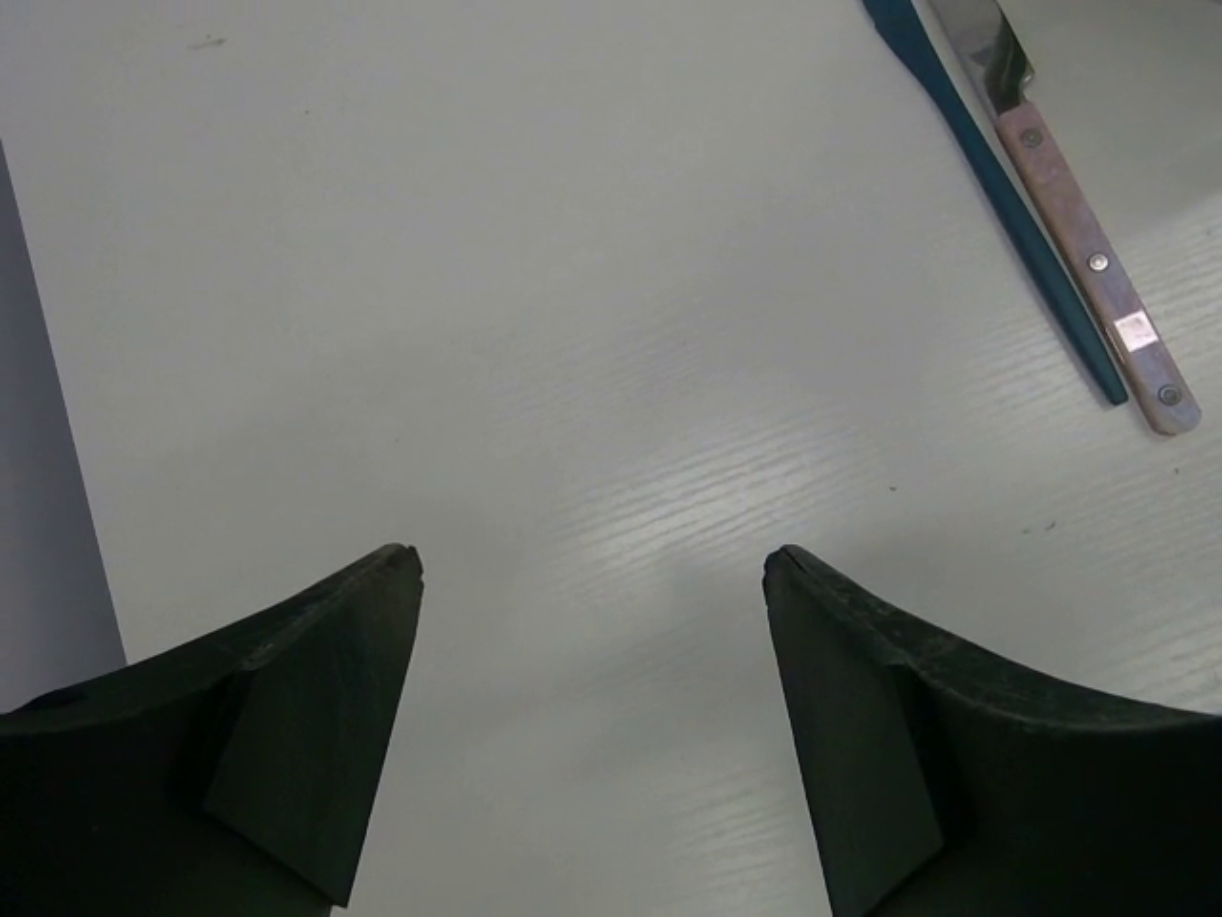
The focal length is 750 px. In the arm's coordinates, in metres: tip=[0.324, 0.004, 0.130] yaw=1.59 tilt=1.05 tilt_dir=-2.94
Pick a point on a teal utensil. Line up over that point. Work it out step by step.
Teal utensil: pixel (974, 161)
Going straight down, the gripper lands at: (699, 557)
Error right in the image ≈ 0.097 m
Error up in the image ≈ 0.130 m
Image right, in the arm's axes = (cos(yaw), sin(yaw)) = (cos(1.59), sin(1.59)) = (-0.019, 1.000)
Image up, in the arm's axes = (-sin(yaw), cos(yaw)) = (-1.000, -0.019)
Move = error right * image right + error up * image up = 0.097 * (-0.019, 1.000) + 0.130 * (-1.000, -0.019) = (-0.132, 0.095) m
Target = tip + move = (0.324, 0.004) + (-0.132, 0.095) = (0.192, 0.099) m
Distance to move = sqrt((-0.132)^2 + 0.095^2) = 0.163 m
Lined up already (within 0.02 m)? 0.163 >= 0.02, so no
